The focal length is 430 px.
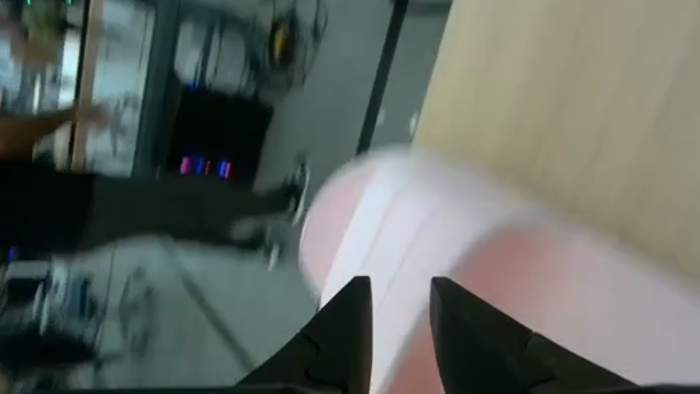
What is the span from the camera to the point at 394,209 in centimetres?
16.7

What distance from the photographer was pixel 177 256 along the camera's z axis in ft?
10.498

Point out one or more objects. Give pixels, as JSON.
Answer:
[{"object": "pink slide", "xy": [556, 292]}]

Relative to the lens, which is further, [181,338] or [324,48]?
[181,338]

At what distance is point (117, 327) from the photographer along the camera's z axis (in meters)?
3.898

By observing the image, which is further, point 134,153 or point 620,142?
point 134,153

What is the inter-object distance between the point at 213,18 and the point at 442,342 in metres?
2.522

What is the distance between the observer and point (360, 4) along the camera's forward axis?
180.9cm

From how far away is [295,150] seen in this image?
2106mm

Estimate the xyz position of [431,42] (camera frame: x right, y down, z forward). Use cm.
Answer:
(28.0, -52.8, 149.9)

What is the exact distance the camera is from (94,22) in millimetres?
1931

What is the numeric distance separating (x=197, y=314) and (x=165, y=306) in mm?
622

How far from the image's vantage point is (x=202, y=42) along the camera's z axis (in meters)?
2.335

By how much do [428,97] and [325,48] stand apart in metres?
1.858

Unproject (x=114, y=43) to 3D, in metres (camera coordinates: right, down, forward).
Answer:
(-1.201, -0.780, 2.246)

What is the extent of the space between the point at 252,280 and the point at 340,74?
119.0 centimetres

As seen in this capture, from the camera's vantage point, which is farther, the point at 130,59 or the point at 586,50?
the point at 130,59

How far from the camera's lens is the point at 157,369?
3365 millimetres
